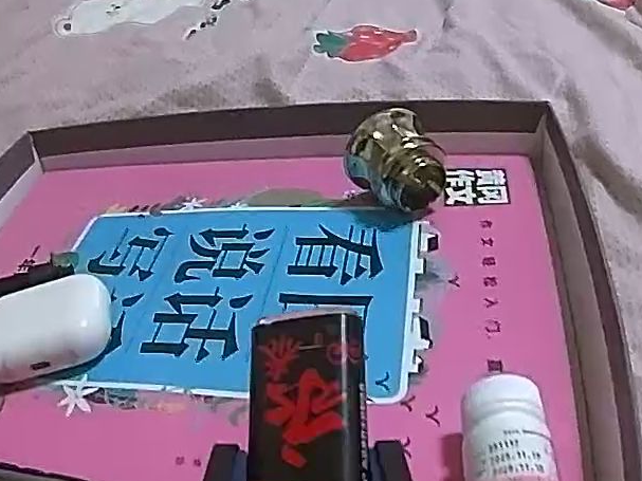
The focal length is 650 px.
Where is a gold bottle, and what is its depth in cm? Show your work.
Pixel: (397, 160)
Edges: (363, 122), (428, 208)
Size in the image = sqrt((428 - 363)^2 + (208 - 122)^2) = 108 px
Physical size ≈ 4.8 cm
Depth = focal length * physical size / size in the image = 650 * 4.8 / 108 = 28.9 cm
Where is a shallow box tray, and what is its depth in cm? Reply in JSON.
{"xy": [616, 389], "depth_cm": 18.3}
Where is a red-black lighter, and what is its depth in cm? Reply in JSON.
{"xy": [308, 479], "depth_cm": 11.2}
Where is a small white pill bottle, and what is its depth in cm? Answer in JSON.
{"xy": [515, 446], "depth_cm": 16.7}
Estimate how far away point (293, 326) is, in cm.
12.7
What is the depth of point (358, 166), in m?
0.29
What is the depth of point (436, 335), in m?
0.24
